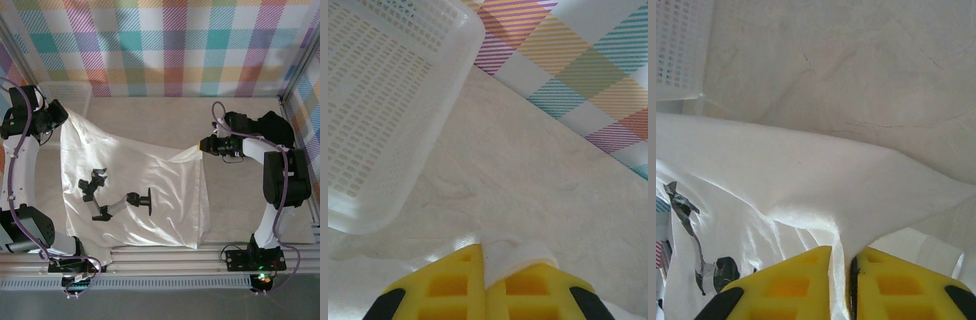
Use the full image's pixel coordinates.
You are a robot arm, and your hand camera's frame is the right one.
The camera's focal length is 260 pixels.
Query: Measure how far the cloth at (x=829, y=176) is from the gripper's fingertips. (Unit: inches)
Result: 3.9
